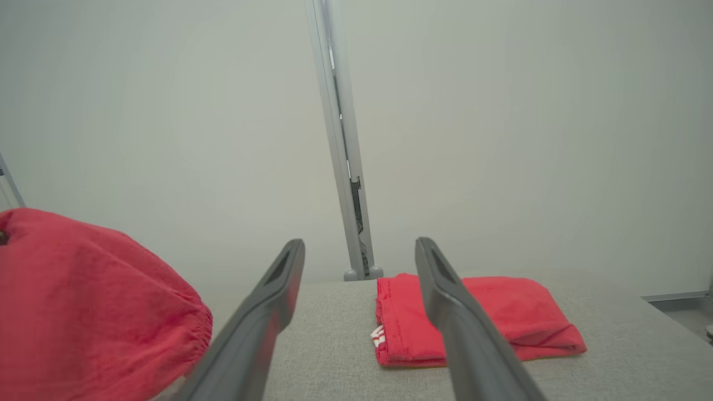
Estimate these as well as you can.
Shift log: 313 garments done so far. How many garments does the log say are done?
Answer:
The log says 313 garments are done.
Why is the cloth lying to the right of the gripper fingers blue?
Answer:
It isn't blue, it's red.
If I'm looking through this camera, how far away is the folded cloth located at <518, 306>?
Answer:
30.1 cm
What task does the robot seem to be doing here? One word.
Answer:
Folding
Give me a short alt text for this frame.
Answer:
Two dark gripper fingers reach over a grey surface with red fabric on both sides and a pale wall behind.
